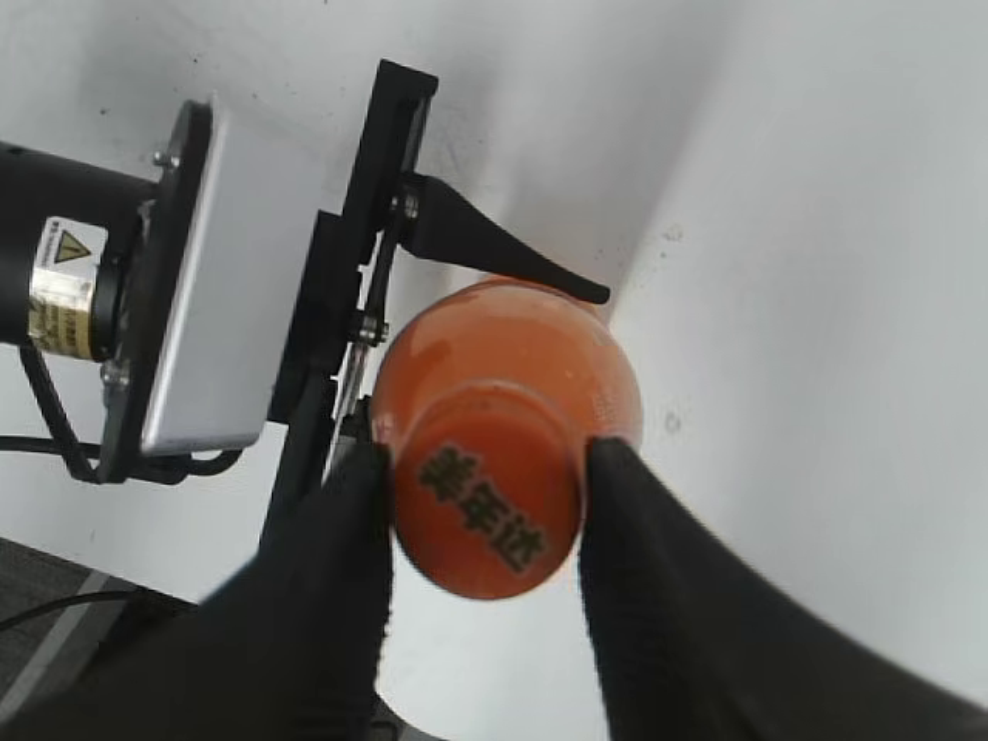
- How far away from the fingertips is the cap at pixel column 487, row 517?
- Approx. 0.009 m
